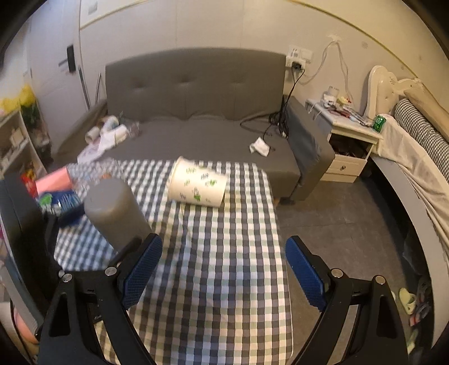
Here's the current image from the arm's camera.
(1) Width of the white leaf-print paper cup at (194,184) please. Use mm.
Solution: ~59 mm
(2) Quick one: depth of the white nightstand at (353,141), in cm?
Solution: ~103.6 cm
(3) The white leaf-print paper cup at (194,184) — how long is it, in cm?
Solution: ~8.3 cm
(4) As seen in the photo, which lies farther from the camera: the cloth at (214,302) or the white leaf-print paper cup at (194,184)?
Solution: the white leaf-print paper cup
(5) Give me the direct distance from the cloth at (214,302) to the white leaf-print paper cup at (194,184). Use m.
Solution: ~0.167 m
